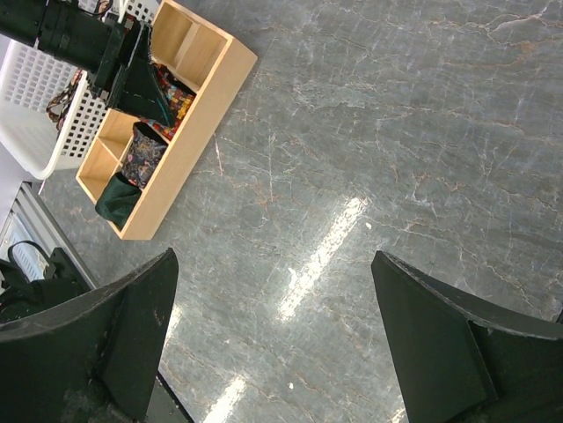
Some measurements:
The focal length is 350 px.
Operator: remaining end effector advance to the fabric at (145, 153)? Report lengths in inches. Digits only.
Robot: 10.8
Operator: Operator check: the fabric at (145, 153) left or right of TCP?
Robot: left
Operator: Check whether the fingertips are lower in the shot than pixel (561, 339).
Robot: no
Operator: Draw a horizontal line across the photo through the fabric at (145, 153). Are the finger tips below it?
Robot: yes
